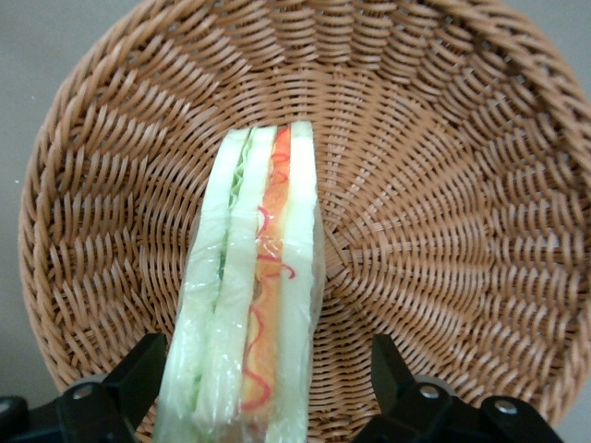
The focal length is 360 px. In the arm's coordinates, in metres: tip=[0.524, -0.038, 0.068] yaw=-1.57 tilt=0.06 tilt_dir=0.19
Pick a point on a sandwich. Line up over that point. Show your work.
Sandwich: at (262, 276)
Going straight down, the gripper lands at: (271, 340)
Error right in the image ≈ -0.001 m
Error up in the image ≈ 0.037 m
Image right, in the arm's axes = (cos(yaw), sin(yaw)) = (cos(-1.57), sin(-1.57)) = (0.001, -1.000)
Image up, in the arm's axes = (-sin(yaw), cos(yaw)) = (1.000, 0.001)
Move = error right · image right + error up · image up = -0.001 · (0.001, -1.000) + 0.037 · (1.000, 0.001) = (0.037, 0.001) m
Goal = tip + move = (0.524, -0.038) + (0.037, 0.001) = (0.561, -0.037) m
Length of the move = √(0.037² + 0.001²) = 0.037 m
Lined up already (within 0.02 m)? 0.037 ≥ 0.02, so no
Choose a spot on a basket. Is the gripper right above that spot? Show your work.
Basket: at (443, 185)
Going straight down, the gripper lands at: (271, 340)
Error right in the image ≈ 0.097 m
Error up in the image ≈ 0.070 m
Image right, in the arm's axes = (cos(yaw), sin(yaw)) = (cos(-1.57), sin(-1.57)) = (0.001, -1.000)
Image up, in the arm's axes = (-sin(yaw), cos(yaw)) = (1.000, 0.001)
Move = error right · image right + error up · image up = 0.097 · (0.001, -1.000) + 0.070 · (1.000, 0.001) = (0.070, -0.097) m
Goal = tip + move = (0.524, -0.038) + (0.070, -0.097) = (0.594, -0.135) m
Length of the move = √(0.070² + (-0.097)²) = 0.120 m
Lined up (within 0.02 m)? 0.120 ≥ 0.02, so no
